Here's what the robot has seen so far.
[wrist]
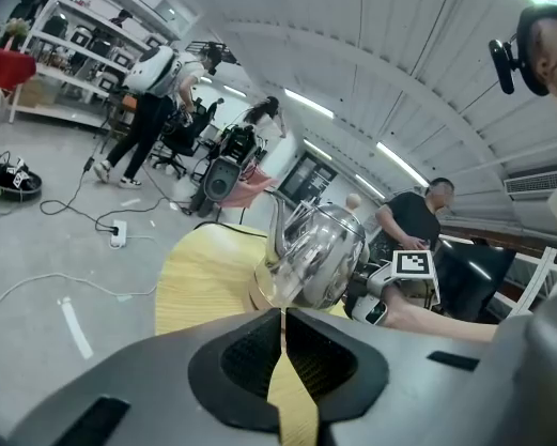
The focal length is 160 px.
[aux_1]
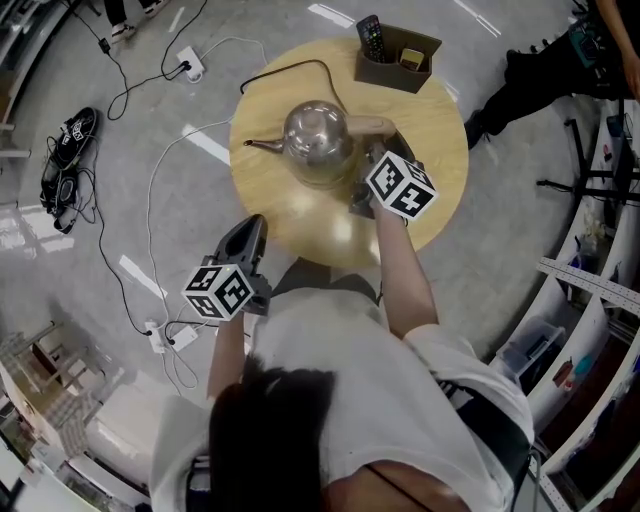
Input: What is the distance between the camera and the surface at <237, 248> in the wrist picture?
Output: About 0.39 meters.
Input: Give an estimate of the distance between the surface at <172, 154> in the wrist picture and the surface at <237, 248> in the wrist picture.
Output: About 2.63 meters.
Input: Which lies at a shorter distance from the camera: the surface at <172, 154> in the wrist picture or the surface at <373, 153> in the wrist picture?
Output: The surface at <172, 154> in the wrist picture.
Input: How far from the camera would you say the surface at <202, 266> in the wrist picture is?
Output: About 0.27 meters.
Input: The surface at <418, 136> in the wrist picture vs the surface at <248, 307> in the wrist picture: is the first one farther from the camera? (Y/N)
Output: Y.
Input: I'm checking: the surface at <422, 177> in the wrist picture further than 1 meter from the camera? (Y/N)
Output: Y.
